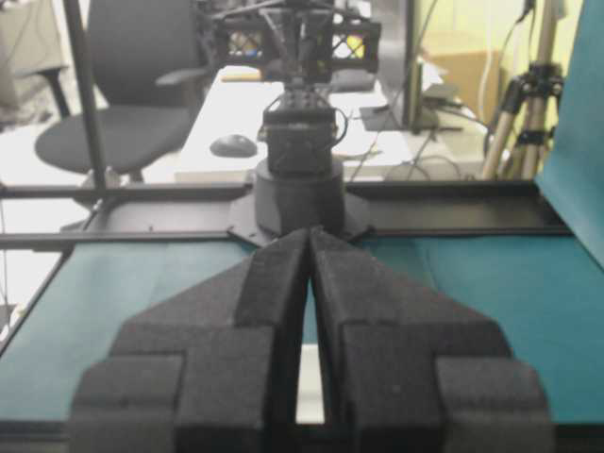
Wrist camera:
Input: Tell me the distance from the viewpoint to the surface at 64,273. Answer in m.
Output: ~0.734 m
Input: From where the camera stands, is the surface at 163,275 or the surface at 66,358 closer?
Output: The surface at 66,358
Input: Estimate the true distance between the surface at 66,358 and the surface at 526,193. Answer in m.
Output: ~0.677 m
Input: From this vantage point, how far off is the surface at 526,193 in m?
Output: ~0.919 m
